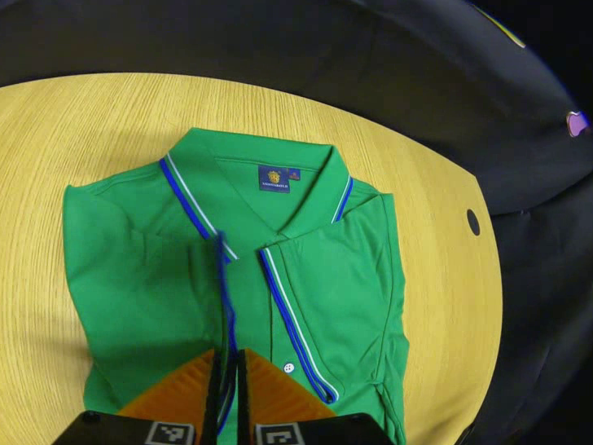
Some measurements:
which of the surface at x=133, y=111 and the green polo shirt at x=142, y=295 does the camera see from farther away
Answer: surface at x=133, y=111
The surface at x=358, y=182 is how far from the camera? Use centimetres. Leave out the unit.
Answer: 25.6
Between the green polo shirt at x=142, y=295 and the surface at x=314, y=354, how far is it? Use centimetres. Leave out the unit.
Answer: 13.0
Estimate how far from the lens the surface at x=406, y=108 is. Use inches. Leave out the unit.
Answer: 12.1
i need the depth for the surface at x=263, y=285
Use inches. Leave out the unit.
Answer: 6.9
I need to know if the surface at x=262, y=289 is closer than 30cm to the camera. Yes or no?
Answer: Yes
